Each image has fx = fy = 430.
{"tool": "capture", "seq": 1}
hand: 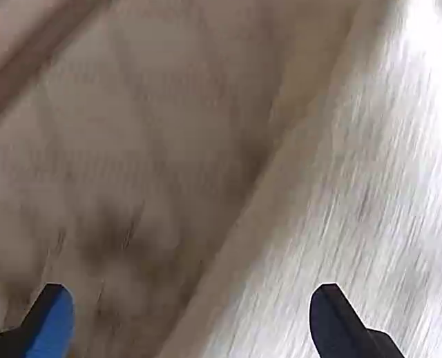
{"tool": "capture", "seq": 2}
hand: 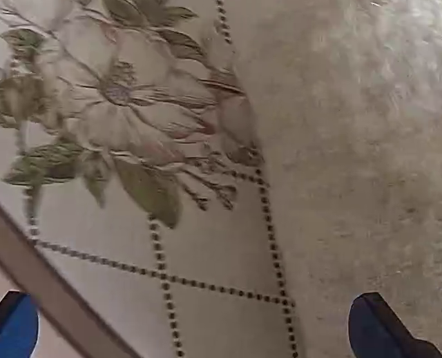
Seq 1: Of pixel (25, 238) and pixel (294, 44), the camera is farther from pixel (294, 44).
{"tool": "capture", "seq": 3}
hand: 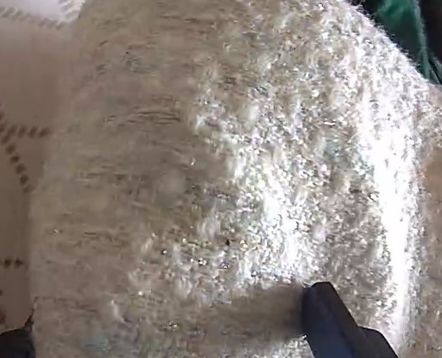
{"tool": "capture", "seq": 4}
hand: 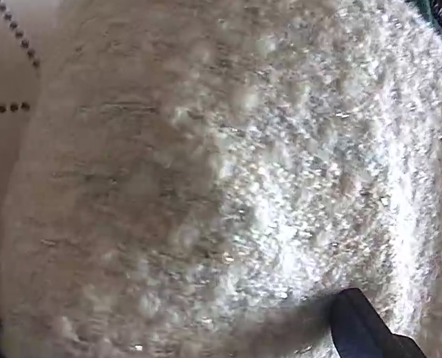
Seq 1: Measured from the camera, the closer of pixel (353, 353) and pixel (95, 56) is pixel (353, 353).
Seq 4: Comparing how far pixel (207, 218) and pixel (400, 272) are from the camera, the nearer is pixel (207, 218).
